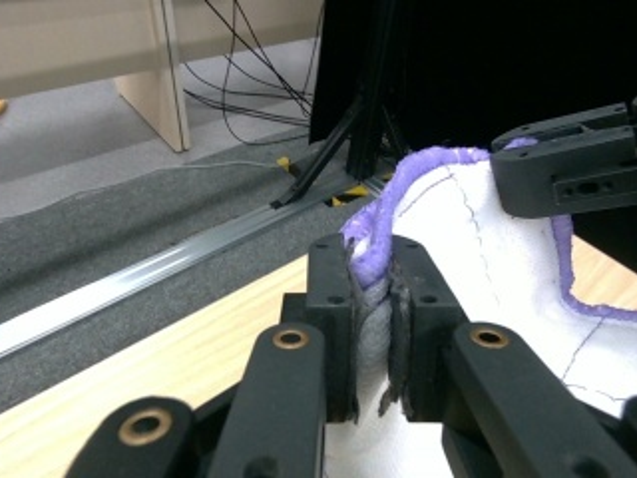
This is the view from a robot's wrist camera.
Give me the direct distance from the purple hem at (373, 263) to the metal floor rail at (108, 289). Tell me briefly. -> About 1165 millimeters apart.
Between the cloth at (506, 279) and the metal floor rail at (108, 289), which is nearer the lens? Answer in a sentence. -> The cloth is nearer.
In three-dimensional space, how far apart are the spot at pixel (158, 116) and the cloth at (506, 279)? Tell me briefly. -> Looks like 1655 millimeters.
